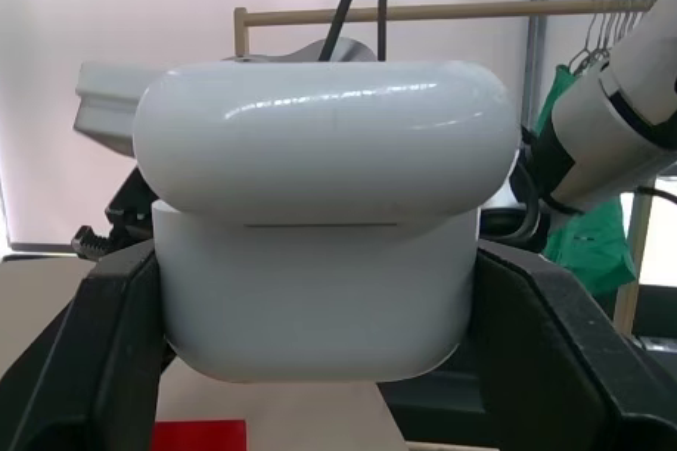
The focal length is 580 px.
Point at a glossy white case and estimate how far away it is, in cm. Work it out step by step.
Pixel: (322, 218)
Opposite edges: (152, 222), (478, 222)
Size in the image = 478 − 152 = 326 px
Real size ≈ 4.8 cm
Depth = focal length × real size ÷ size in the image = 580 × 4.8 ÷ 326 = 8.5 cm
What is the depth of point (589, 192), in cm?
32.5
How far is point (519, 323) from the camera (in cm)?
7.5
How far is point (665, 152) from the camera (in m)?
0.28
